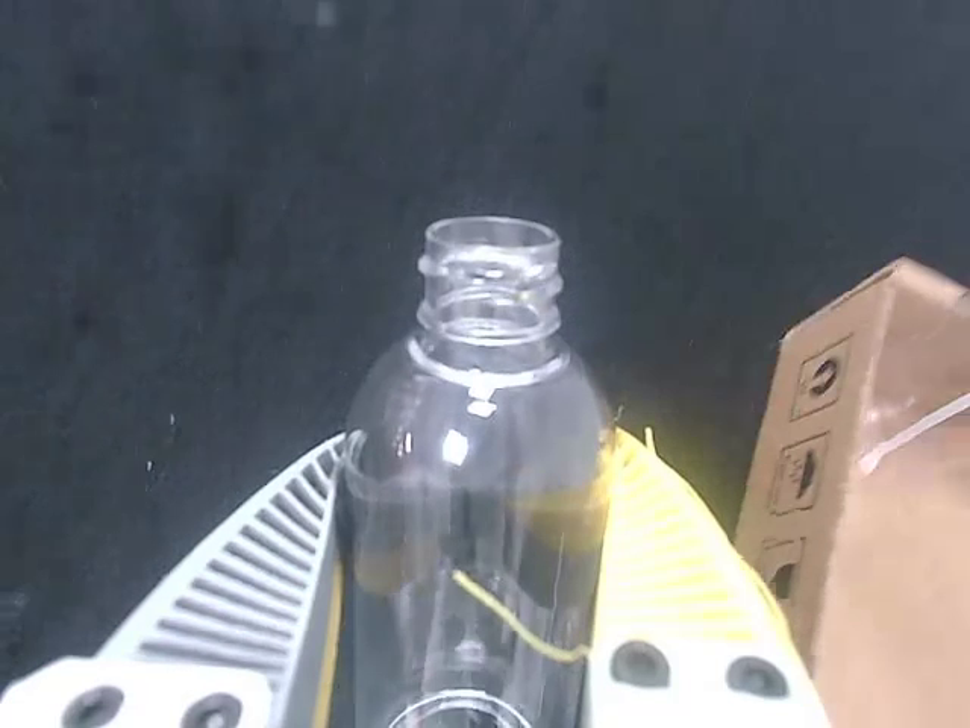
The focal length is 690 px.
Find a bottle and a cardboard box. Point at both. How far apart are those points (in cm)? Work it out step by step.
Bottle: pixel (476, 470), depth ≈ 9.8 cm
Cardboard box: pixel (881, 345), depth ≈ 18.6 cm
Offset across the image ≈ 11.2 cm
Depth offset = 18.6 - 9.8 = 8.8 cm
Straight-line distance = √(offset across the image² + depth offset²) = √(11.2² + 8.8²) = 14.2 cm
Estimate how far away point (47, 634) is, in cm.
17.2
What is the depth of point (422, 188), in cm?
24.2
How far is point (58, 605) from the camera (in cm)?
17.5
